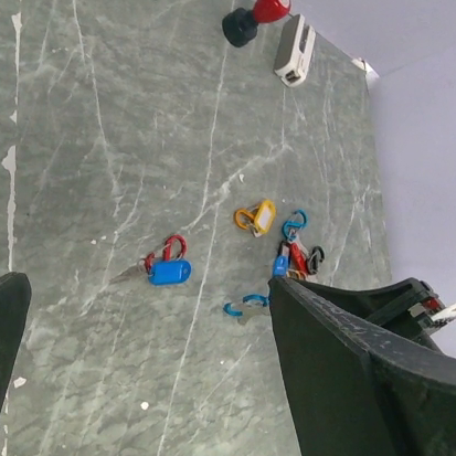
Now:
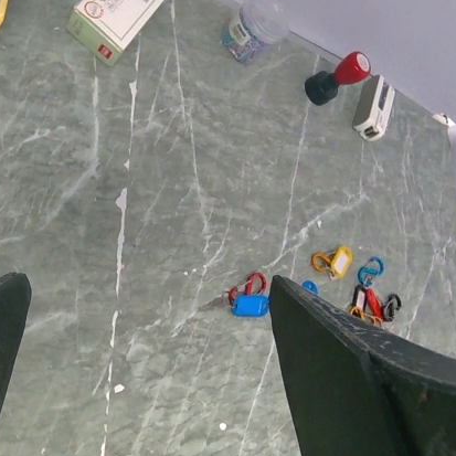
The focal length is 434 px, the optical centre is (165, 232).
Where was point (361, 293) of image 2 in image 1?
[285, 248]
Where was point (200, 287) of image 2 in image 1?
[111, 256]
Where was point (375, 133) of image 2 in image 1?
[297, 77]
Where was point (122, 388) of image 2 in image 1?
[23, 381]
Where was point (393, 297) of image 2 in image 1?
[317, 249]
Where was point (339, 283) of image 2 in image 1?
[263, 239]
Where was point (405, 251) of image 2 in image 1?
[327, 201]
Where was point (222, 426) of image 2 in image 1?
[144, 406]
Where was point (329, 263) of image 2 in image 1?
[252, 219]
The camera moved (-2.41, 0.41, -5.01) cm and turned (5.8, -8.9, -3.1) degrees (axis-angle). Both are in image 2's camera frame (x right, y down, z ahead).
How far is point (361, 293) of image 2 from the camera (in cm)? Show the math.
Same point in image 1: (285, 248)
Lens distortion: small
With the camera's turn undone = (285, 248) rotated by (-5.8, 8.9, 3.1) degrees = (361, 303)
Shift in y = 303 - 293 = 10 px
Pixels from centre = 303 - 232 = 71 px
Depth = (focal length * move down - pixels from centre * move ahead) / shift = (434 * 0.41 - 71 * (-5.01)) / 10 = (177.94 - (-355.71)) / 10 = 533.65 / 10 = 53.4 cm
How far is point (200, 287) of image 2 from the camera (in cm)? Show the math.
Same point in image 1: (111, 256)
Lens distortion: small
With the camera's turn undone = (111, 256) rotated by (-5.8, 8.9, 3.1) degrees = (176, 299)
Shift in x = 176 - 200 = -24 px
Pixels from centre = 176 - 165 = 11 px
Depth = (focal length * move right - pixels from centre * move ahead) / shift = (434 * (-2.41) - 11 * (-5.01)) / (-24) = (-1045.94 - (-55.11)) / (-24) = -990.83 / (-24) = 41.3 cm
